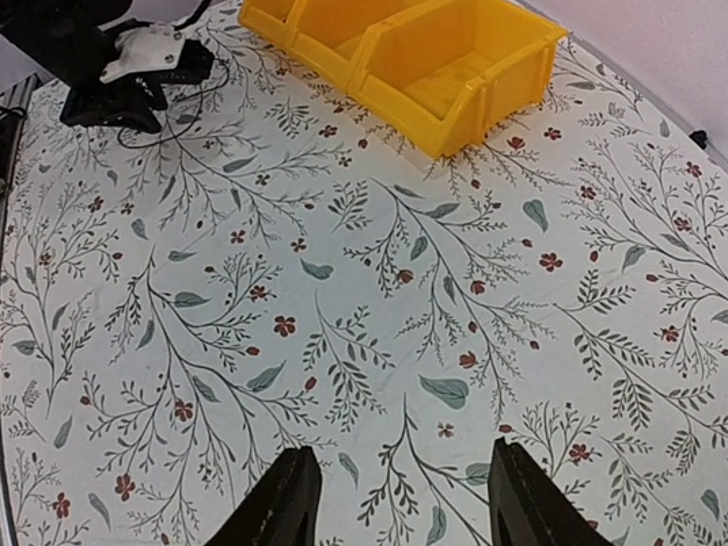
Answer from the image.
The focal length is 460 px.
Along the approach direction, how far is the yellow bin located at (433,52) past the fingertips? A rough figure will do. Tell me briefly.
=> About 0.42 m along the axis.
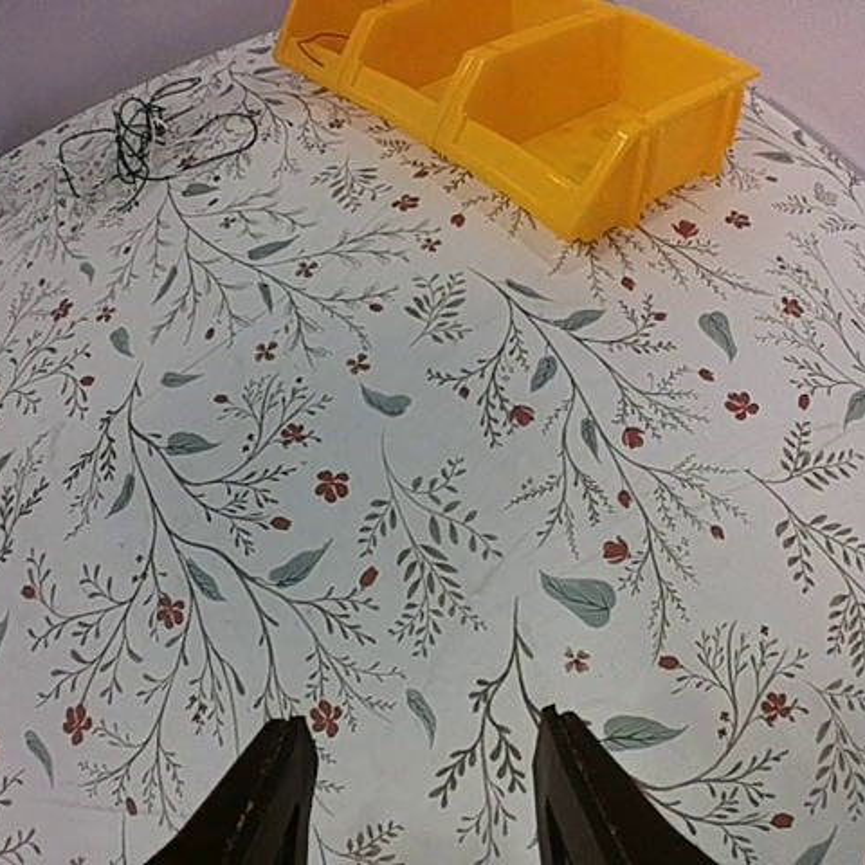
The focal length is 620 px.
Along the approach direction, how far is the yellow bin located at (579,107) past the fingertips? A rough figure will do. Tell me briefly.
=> About 0.39 m along the axis.
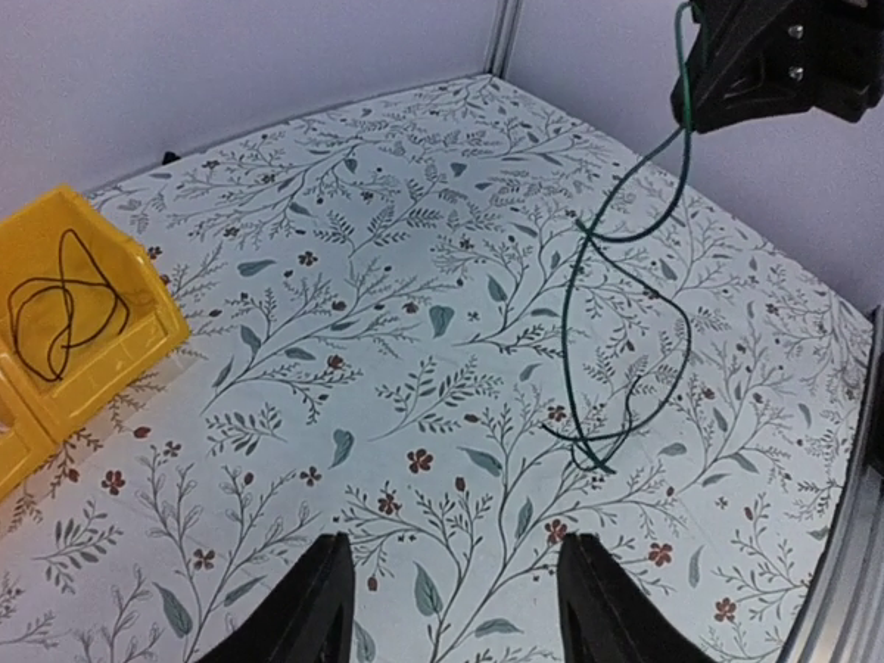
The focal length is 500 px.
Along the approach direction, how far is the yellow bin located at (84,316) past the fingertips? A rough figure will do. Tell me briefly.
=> About 0.22 m along the axis.
